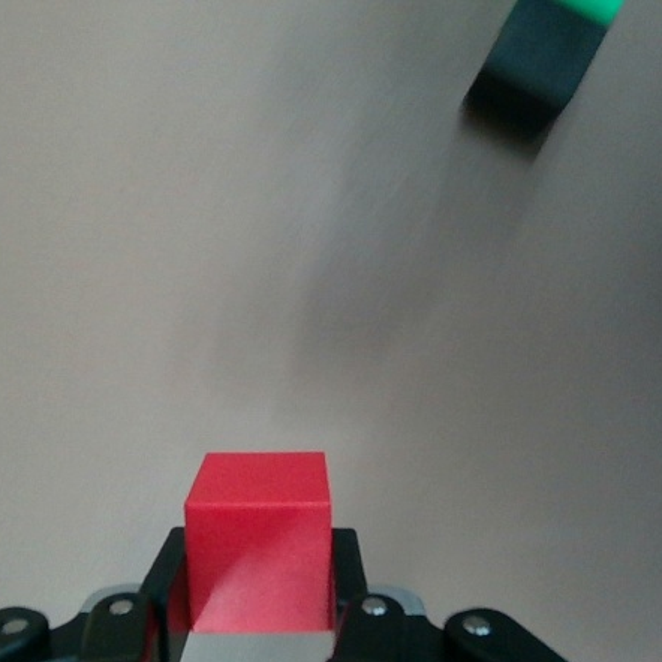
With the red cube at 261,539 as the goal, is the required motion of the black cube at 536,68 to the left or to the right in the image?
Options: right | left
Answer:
left
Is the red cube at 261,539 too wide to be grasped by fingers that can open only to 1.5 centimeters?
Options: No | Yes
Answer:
Yes
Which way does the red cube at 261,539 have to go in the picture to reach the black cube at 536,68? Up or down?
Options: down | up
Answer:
up
